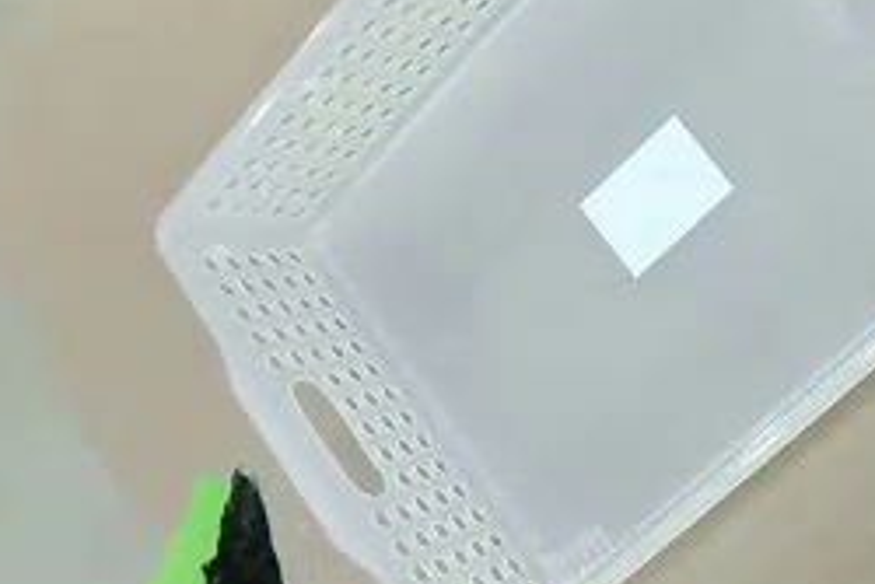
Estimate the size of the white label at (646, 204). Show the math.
Real span ≈ 5.0 cm
Opposite edges: (606, 242), (704, 152)
Apparent span = √((704 - 606)² + (242 - 152)²) = 133 px
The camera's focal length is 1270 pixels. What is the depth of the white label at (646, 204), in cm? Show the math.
Depth = focal length × real span / apparent span = 1270 × 5.0 / 133 = 47.7 cm
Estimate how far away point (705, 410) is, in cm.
44.9
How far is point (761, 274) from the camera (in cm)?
44.3
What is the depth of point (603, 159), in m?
0.472
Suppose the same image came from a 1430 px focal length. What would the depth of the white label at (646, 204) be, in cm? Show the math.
Depth = focal length × real span / apparent span = 1430 × 5.0 / 133 = 53.8 cm
